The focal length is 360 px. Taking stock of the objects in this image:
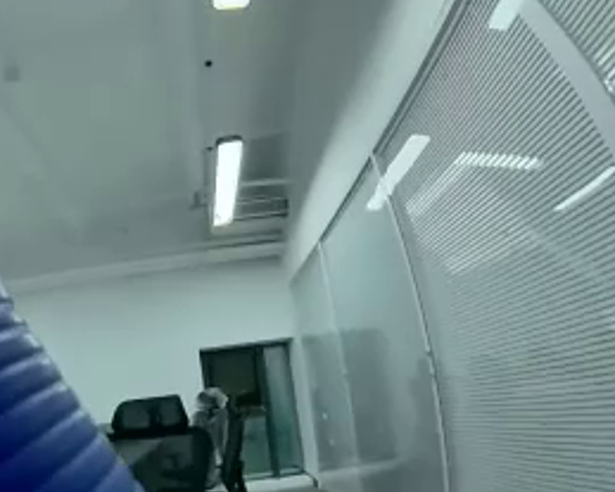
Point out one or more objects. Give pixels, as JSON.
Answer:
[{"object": "blue grip", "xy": [51, 467]}]

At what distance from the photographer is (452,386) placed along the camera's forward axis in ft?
5.835

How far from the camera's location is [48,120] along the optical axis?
2.723 meters

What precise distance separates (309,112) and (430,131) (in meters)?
2.070

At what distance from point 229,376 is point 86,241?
104.41 inches

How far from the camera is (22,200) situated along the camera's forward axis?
11.035 ft

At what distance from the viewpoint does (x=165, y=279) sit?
4.317 meters

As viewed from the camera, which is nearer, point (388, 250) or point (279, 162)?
point (388, 250)

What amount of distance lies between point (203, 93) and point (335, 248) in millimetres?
1847

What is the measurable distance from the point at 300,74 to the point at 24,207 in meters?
3.403

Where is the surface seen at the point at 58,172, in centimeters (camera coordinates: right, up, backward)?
(-255.6, 93.9, -327.6)

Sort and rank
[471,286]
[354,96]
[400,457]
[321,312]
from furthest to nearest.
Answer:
[321,312] → [354,96] → [400,457] → [471,286]

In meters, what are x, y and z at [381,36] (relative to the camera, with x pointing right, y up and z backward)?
(0.514, 1.303, -2.311)

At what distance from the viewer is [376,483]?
2.424m

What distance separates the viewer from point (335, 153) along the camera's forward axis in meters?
3.302

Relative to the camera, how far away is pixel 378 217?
2616 millimetres

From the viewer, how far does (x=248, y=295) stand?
4551mm

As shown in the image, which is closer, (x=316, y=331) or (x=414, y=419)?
(x=414, y=419)
